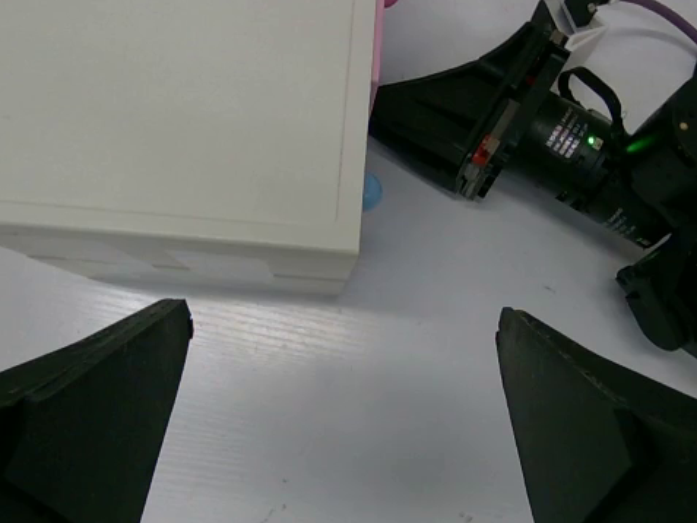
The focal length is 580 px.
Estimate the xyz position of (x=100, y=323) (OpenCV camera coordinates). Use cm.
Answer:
(-16.0, 4.0, 37.4)

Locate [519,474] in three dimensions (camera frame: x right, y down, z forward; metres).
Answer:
(0.112, 0.138, 0.371)

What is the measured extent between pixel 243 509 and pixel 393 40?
1.115ft

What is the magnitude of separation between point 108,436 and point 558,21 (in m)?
0.374

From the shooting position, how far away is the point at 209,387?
37.1 centimetres

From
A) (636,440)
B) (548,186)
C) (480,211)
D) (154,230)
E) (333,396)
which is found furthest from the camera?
(480,211)

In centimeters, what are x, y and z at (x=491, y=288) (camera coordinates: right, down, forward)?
(9.9, 1.9, 39.3)

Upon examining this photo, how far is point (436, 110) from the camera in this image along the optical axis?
353 millimetres

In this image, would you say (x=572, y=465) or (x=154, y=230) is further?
(x=154, y=230)

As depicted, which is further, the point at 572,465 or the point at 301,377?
the point at 301,377

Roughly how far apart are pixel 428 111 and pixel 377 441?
0.696ft

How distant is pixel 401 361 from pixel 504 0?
0.937 feet

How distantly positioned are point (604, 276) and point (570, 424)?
13.13 inches

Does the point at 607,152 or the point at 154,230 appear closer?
the point at 154,230

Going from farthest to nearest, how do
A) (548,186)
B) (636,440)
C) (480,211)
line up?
(480,211) > (548,186) > (636,440)

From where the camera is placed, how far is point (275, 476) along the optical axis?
364 mm

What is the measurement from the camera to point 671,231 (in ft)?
1.073

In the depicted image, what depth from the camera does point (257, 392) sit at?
37.2cm

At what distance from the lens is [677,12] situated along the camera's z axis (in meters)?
0.442

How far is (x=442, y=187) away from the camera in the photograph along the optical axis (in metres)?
0.395

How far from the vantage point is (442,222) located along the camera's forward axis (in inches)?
15.72

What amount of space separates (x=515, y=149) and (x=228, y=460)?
262mm

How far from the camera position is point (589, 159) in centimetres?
33.0
